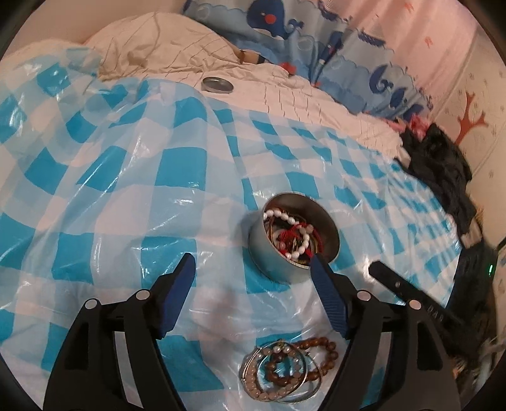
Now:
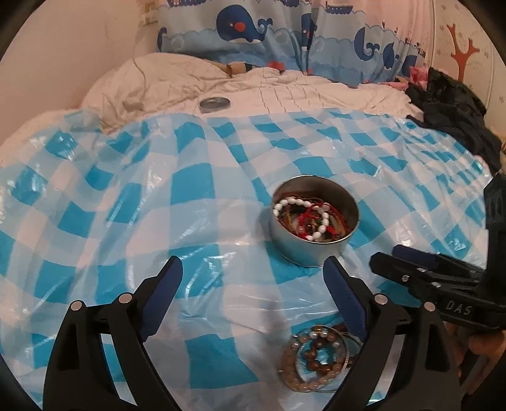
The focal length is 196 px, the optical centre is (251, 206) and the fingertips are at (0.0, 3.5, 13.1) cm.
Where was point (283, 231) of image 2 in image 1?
[265, 243]
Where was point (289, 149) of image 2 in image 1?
[283, 157]
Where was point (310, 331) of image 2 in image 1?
[273, 346]
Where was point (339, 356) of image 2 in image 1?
[297, 372]
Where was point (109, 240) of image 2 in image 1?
[78, 205]
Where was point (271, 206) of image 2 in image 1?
[258, 214]
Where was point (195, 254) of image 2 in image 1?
[171, 246]
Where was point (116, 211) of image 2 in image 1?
[92, 173]
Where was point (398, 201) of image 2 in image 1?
[371, 240]
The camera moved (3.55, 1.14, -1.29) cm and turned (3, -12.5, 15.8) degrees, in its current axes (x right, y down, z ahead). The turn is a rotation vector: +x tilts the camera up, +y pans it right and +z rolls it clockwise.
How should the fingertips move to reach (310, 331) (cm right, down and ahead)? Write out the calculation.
Same point in image 1: (273, 346)
Lens distortion: noticeable, but triangulation still works here
Without the rotation = (273, 346) rotated by (-3, 12.5, -15.8) degrees = (364, 354)
Parallax in x = 364 − 310 = 54 px
Pixels from centre = 364 − 251 = 113 px
Depth = (focal length × move right − pixels from centre × move ahead) / parallax = (196 × 3.55 − 113 × (-1.29)) / 54 = (695.8 − (-145.77)) / 54 = 841.57 / 54 = 15.6 cm
Right of the camera ≈ 5.8 cm
Down from the camera ≈ 12.3 cm
From the fingertips = (right, down, depth) − fingertips = (5.8, 12.3, 15.6) − (0.0, 3.5, 13.1) = (5.8, 8.8, 2.5) cm
Between the fingers? no
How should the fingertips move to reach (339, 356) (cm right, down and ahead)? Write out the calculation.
Same point in image 1: (297, 372)
Lens distortion: too large to triangulate
Estimated depth ≈ 12.3 cm
Right of the camera ≈ 8.0 cm
Down from the camera ≈ 13.5 cm
From the fingertips = (right, down, depth) − fingertips = (8.0, 13.5, 12.3) − (0.0, 3.5, 13.1) = (8.0, 10.0, -0.8) cm
Between the fingers? no
